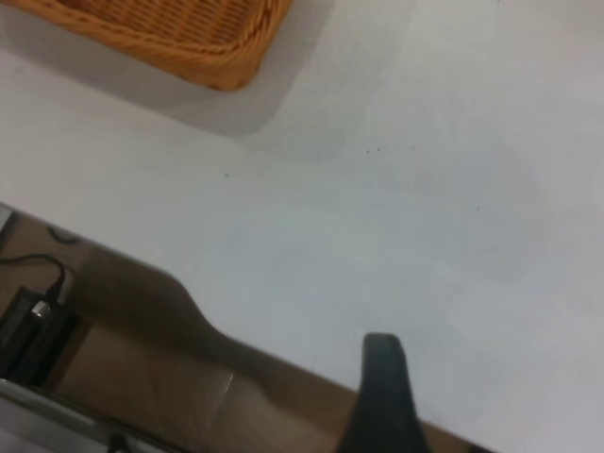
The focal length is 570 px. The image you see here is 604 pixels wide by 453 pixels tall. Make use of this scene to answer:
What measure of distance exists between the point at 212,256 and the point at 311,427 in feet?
2.869

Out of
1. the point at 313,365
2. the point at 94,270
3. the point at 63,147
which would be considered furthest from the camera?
the point at 94,270

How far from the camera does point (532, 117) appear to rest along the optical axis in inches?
17.79

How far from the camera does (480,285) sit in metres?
0.413

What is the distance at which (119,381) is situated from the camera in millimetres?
1217

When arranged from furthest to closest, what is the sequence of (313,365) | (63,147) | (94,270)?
(94,270), (63,147), (313,365)

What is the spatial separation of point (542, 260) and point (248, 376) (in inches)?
35.21

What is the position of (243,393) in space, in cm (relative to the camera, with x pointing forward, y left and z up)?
(121.0, 11.1, -34.1)

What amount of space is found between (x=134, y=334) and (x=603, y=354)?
40.13 inches

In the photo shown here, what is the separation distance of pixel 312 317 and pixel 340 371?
41mm

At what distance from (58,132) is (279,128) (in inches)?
6.63

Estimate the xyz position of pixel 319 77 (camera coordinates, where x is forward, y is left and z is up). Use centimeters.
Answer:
(46.0, -1.8, 12.3)

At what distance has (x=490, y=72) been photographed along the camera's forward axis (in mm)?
463

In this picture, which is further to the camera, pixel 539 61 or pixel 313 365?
pixel 539 61

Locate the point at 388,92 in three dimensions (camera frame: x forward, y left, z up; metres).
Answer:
(0.456, -0.072, 0.110)

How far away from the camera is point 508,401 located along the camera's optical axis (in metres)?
0.391

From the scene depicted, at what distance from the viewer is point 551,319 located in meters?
0.407

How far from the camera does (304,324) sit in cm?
40.2

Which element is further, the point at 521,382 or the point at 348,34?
the point at 348,34

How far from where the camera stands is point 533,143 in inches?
17.53

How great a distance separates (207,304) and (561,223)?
0.871ft

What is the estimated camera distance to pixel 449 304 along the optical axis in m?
0.408

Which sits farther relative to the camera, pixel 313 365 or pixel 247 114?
pixel 247 114
